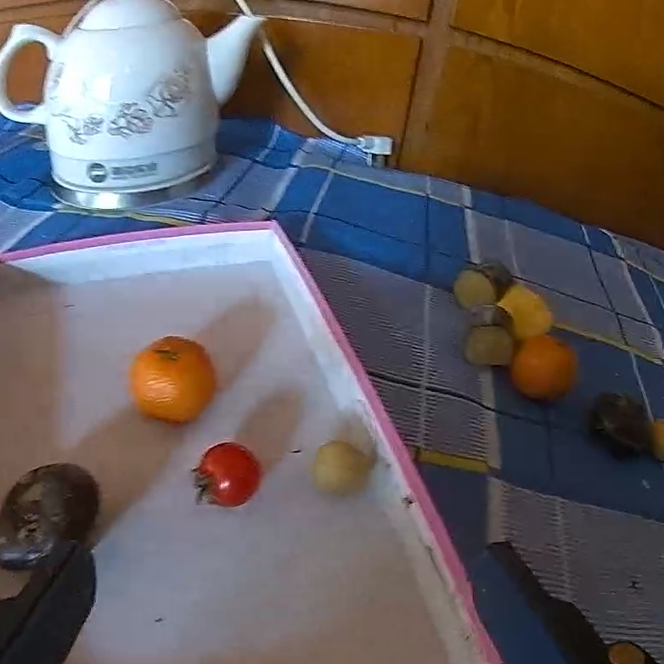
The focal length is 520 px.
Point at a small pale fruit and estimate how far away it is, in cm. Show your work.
Pixel: (337, 466)
Edges: (314, 459), (368, 477)
Size in the image = √((368 - 314)² + (477 - 459)²) = 57 px
Real size ≈ 2.4 cm
Depth = focal length × real size / size in the image = 520 × 2.4 / 57 = 21.9 cm
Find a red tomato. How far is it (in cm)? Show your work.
Pixel: (228, 475)
Edges: (196, 466), (261, 482)
Size in the image = √((261 - 196)² + (482 - 466)²) = 67 px
Real size ≈ 2.7 cm
Depth = focal length × real size / size in the image = 520 × 2.7 / 67 = 21.0 cm
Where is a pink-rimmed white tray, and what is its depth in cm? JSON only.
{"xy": [369, 407], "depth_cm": 22.9}
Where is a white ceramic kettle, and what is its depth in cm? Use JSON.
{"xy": [125, 97], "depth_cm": 32.8}
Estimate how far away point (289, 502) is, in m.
0.221
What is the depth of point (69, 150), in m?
0.360
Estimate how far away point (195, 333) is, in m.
0.288
